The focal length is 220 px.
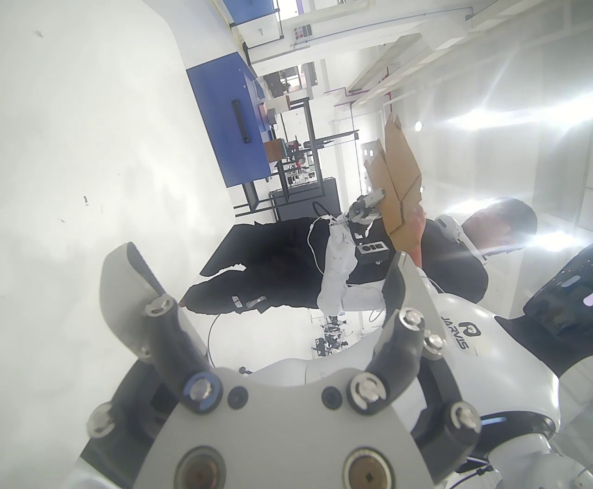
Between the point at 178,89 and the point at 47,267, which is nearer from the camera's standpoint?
the point at 47,267

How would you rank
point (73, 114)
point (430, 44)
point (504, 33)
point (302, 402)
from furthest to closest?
point (430, 44) → point (504, 33) → point (73, 114) → point (302, 402)

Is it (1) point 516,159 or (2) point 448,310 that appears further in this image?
(1) point 516,159

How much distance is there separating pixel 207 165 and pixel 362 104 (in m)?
7.79

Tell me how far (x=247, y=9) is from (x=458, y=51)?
4.65m

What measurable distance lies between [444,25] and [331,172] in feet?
12.99

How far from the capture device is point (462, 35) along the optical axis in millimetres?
4168

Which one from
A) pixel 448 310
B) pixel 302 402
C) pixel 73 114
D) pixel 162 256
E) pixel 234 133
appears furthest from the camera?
pixel 234 133

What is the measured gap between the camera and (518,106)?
372.0 cm

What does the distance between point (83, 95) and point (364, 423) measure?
452 millimetres

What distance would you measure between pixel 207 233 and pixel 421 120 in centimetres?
711.9

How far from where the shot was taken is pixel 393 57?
18.625ft

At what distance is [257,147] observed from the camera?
800mm

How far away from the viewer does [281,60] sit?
543.9 cm

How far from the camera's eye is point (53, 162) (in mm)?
230

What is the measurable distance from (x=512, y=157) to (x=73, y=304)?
6.12 metres

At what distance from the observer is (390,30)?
4.59 metres

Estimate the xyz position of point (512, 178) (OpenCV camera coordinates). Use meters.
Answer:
(4.337, -1.283, 4.008)

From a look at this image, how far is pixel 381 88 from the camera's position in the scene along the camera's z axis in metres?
6.23

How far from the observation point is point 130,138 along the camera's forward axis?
36.0 cm

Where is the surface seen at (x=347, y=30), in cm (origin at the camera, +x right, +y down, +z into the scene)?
(133.6, -484.3, 474.3)

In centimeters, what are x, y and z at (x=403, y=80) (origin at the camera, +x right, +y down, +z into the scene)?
(325.0, -461.5, 599.1)

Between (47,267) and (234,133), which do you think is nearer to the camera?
(47,267)
